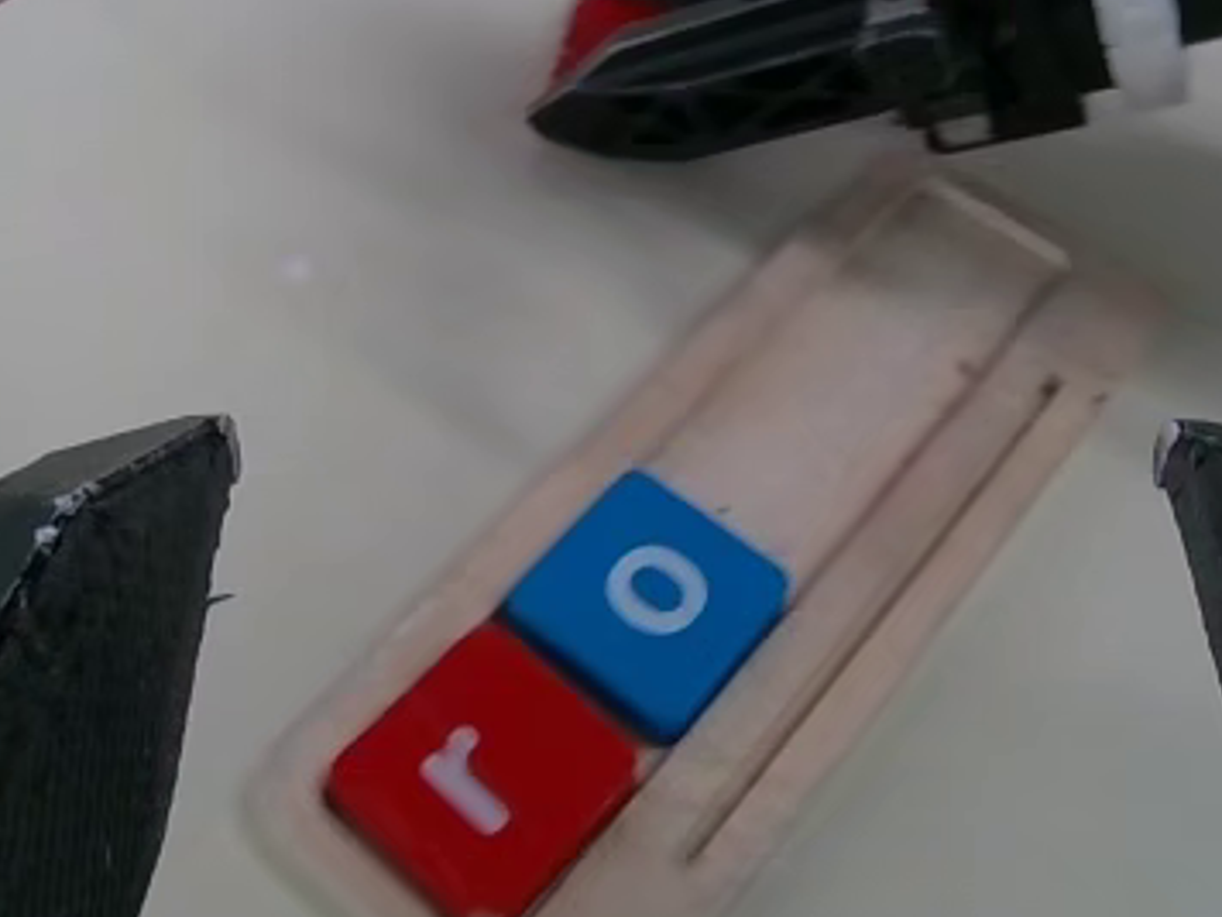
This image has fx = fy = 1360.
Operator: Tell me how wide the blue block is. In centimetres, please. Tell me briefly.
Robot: Looks like 3.2 centimeters.
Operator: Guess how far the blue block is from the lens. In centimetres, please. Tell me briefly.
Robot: Roughly 19.5 centimeters from the viewpoint.
